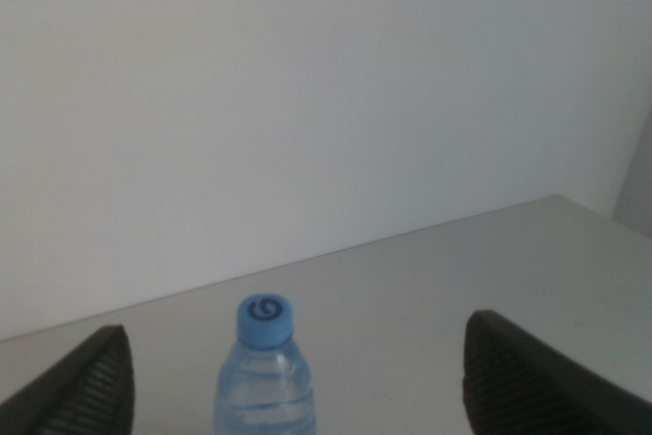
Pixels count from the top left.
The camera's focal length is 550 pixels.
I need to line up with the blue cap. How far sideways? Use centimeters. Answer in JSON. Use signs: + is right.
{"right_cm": -1.5}
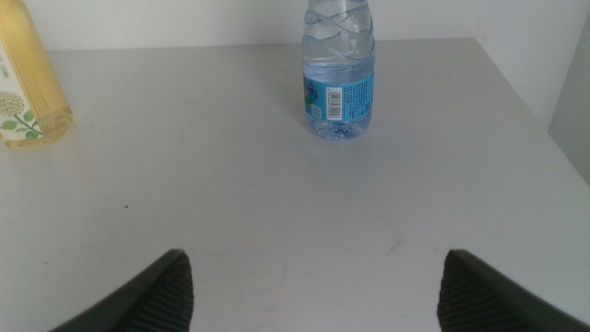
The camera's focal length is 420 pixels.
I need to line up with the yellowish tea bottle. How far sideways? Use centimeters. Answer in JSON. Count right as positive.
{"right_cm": -26.0}
